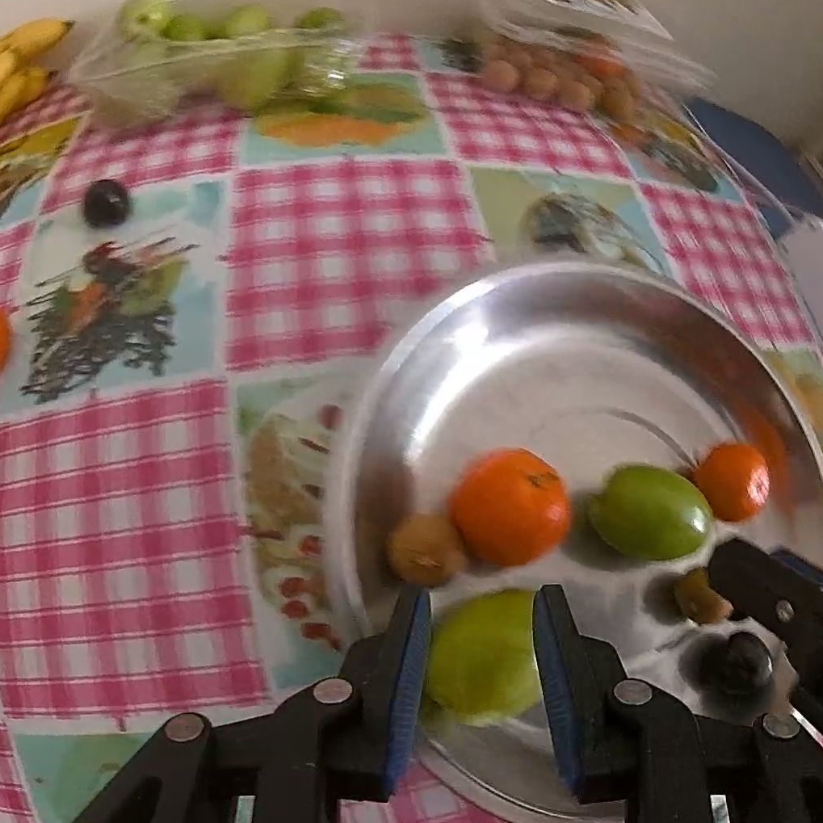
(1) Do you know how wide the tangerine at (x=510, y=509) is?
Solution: Edge to edge, the tangerine at (x=510, y=509) spans 0.038m.
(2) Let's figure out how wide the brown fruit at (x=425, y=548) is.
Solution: The width of the brown fruit at (x=425, y=548) is 0.025m.
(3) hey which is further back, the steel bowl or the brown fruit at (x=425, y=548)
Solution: Between the steel bowl and the brown fruit at (x=425, y=548), the more distant from the lens is the steel bowl.
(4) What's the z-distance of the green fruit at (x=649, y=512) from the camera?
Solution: In camera coordinates, the green fruit at (x=649, y=512) has a depth of 0.173m.
